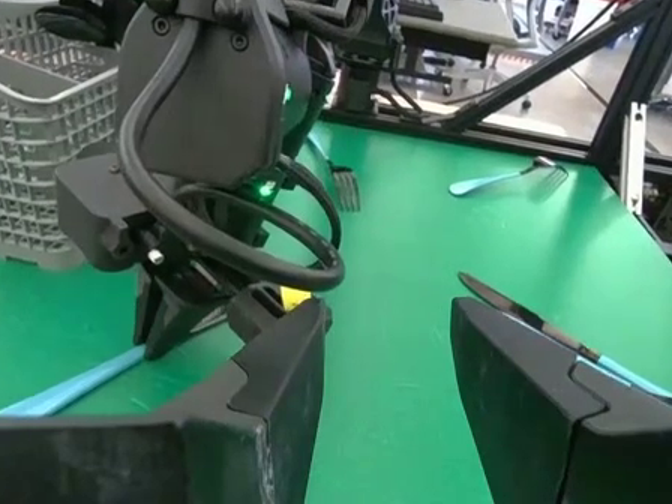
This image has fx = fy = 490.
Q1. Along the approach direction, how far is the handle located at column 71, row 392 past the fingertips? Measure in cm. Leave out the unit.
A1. 13.7

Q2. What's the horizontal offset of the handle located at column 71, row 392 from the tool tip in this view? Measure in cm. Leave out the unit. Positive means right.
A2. -17.4

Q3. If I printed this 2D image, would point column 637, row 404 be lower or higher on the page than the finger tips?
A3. lower

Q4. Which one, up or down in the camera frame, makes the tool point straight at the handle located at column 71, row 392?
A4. down

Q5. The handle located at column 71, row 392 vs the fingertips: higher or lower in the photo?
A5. lower

